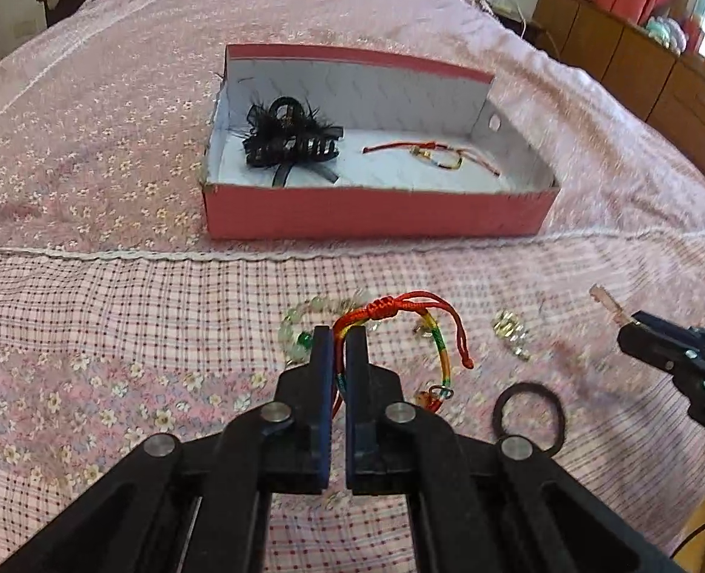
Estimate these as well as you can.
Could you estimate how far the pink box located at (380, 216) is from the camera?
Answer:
~24.5 cm
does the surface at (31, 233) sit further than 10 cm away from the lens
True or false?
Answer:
True
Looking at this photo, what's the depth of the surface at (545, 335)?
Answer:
~24.2 cm
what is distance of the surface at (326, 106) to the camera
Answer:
~33.9 cm
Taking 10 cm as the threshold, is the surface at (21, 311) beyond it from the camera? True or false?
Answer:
True
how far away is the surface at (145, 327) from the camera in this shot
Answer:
~19.2 cm
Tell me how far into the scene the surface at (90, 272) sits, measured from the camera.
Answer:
~20.4 cm
